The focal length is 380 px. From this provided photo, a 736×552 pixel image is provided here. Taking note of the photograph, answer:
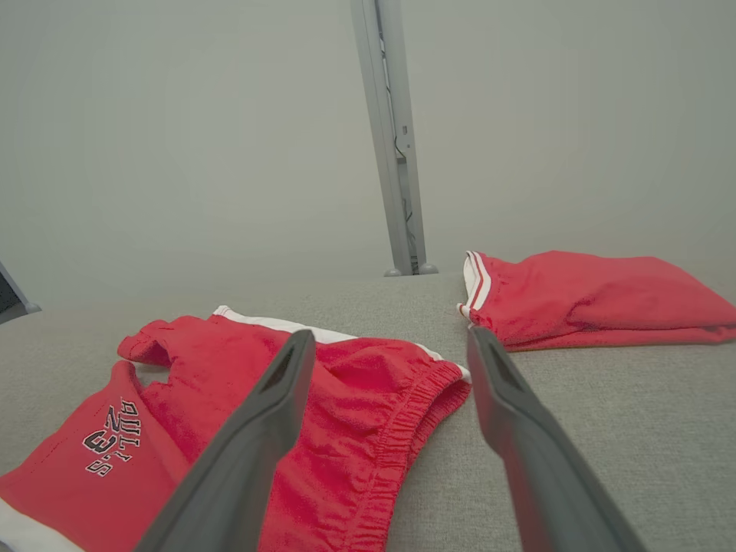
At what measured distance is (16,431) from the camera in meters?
0.318

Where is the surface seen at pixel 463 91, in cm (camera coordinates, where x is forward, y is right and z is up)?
(62.3, 15.4, 29.7)

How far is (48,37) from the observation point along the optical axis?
68.9 cm

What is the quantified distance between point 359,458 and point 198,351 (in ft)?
0.580

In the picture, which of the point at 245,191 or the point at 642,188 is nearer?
the point at 642,188

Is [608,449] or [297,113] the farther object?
[297,113]

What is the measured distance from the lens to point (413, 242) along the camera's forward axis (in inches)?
29.80

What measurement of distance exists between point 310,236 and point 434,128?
1.022 ft

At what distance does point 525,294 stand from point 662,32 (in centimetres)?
50.9

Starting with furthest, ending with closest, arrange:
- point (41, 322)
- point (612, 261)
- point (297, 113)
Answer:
1. point (297, 113)
2. point (41, 322)
3. point (612, 261)

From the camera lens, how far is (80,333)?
0.479 m

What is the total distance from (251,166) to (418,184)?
1.034 feet

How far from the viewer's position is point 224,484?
6.1cm

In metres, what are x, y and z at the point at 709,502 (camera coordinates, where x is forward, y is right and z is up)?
(0.167, 0.173, -0.114)

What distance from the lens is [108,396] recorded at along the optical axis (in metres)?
0.312

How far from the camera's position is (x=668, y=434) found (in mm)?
204

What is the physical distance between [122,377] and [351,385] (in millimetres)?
197

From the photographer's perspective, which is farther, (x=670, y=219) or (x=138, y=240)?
(x=138, y=240)

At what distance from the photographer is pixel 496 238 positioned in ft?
2.360

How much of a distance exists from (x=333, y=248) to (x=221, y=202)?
23.8 cm

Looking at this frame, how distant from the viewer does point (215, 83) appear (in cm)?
68.1

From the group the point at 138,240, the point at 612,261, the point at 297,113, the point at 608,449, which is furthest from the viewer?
the point at 138,240

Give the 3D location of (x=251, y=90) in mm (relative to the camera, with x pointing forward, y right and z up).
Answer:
(676, -198, 316)
